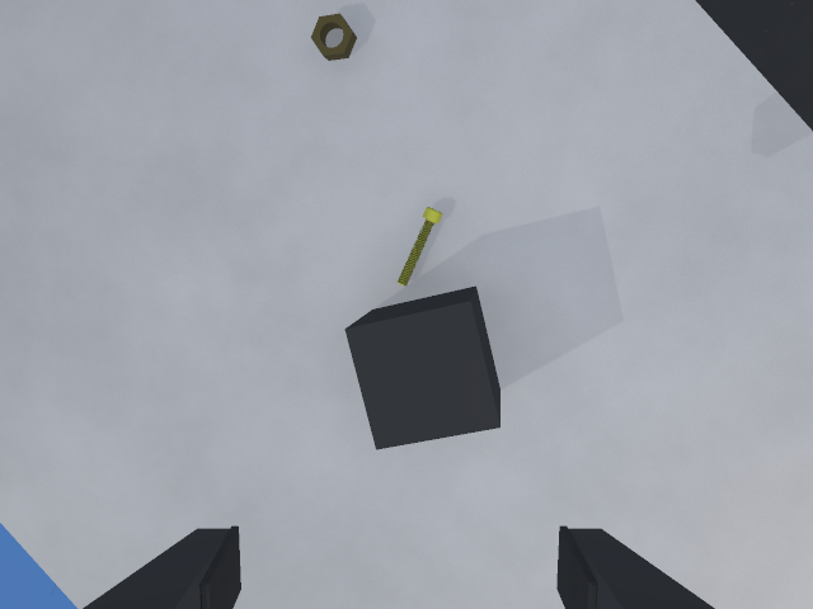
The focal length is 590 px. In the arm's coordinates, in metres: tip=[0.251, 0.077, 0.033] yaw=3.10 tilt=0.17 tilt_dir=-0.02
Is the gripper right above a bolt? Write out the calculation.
Bolt: at (419, 244)
Where the gripper would land: (440, 420)
Gap right in the picture ≈ -0.015 m
Gap up in the picture ≈ 0.064 m
Picture right, in the arm's axes = (cos(yaw), sin(yaw)) = (cos(3.10), sin(3.10)) = (-0.999, 0.042)
Picture up, in the arm's axes = (-sin(yaw), cos(yaw)) = (-0.042, -0.999)
Move = gap right * picture right + gap up * picture up = -0.015 * (-0.999, 0.042) + 0.064 * (-0.042, -0.999) = (0.012, -0.065) m
Target = tip + move = (0.251, 0.077) + (0.012, -0.065) = (0.263, 0.012) m
Length of the move = sqrt(0.012^2 + (-0.065)^2) = 0.066 m
Lined up (within 0.02 m)? 0.066 >= 0.02, so no
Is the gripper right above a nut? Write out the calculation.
Nut: at (323, 32)
Where the gripper would land: (440, 420)
Gap right in the picture ≈ -0.058 m
Gap up in the picture ≈ 0.156 m
Picture right, in the arm's axes = (cos(yaw), sin(yaw)) = (cos(3.10), sin(3.10)) = (-0.999, 0.042)
Picture up, in the arm's axes = (-sin(yaw), cos(yaw)) = (-0.042, -0.999)
Move = gap right * picture right + gap up * picture up = -0.058 * (-0.999, 0.042) + 0.156 * (-0.042, -0.999) = (0.051, -0.158) m
Target = tip + move = (0.251, 0.077) + (0.051, -0.158) = (0.302, -0.081) m
Length of the move = sqrt(0.051^2 + (-0.158)^2) = 0.166 m
Lined up (within 0.02 m)? 0.166 >= 0.02, so no
